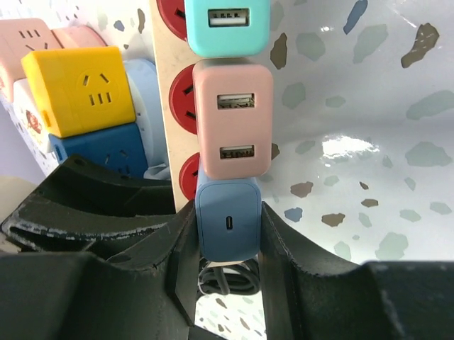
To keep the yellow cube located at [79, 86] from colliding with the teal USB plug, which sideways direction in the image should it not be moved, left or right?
right
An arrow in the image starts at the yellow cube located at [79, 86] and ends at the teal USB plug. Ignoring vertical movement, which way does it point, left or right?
right
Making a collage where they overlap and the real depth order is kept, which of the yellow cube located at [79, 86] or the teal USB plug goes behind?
the yellow cube
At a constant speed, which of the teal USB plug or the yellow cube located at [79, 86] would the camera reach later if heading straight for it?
the yellow cube
